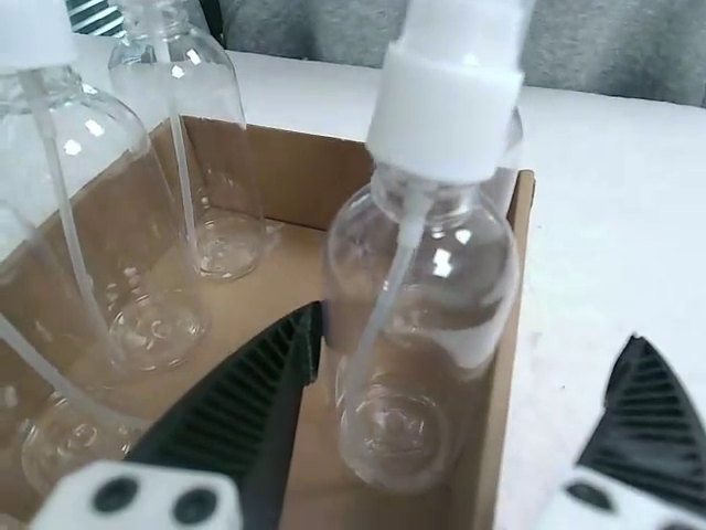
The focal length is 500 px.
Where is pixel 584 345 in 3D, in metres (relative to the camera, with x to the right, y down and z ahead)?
(0.091, 0.033, 0.206)

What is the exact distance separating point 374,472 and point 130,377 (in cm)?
9.9

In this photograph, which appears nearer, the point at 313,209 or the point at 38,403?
the point at 38,403

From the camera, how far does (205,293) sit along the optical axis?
222mm

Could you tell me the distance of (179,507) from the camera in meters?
0.072

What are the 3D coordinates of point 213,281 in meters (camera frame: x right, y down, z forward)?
(-0.068, 0.007, 0.227)

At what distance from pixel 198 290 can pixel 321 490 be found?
0.102 m

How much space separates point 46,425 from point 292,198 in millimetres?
139

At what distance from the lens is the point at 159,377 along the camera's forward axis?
0.191 m

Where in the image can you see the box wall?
(510, 331)

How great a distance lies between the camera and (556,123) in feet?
1.147

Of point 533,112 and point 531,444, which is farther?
point 533,112

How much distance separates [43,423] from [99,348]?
0.032 m

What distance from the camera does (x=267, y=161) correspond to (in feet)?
0.780

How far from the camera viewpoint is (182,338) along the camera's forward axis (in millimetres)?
200

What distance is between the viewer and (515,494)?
0.162 metres

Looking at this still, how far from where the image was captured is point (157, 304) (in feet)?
0.668

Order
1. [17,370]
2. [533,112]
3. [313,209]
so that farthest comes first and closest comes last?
[533,112]
[313,209]
[17,370]
